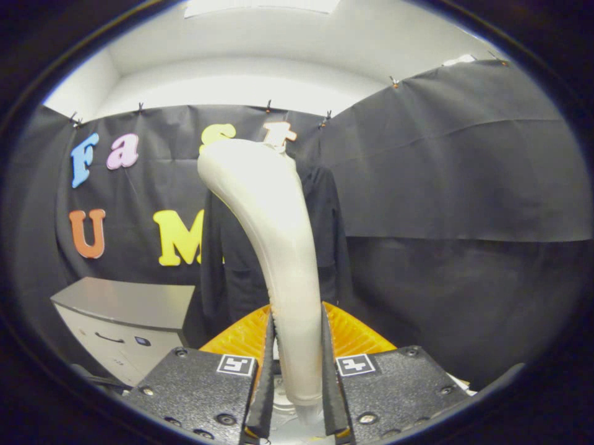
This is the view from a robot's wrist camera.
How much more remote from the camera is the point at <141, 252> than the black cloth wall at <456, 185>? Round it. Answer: 27cm
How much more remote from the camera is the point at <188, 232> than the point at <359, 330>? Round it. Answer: 52cm
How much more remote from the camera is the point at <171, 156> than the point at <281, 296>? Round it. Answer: 47cm
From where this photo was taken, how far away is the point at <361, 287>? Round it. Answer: 54cm
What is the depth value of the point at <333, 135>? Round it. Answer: 62cm
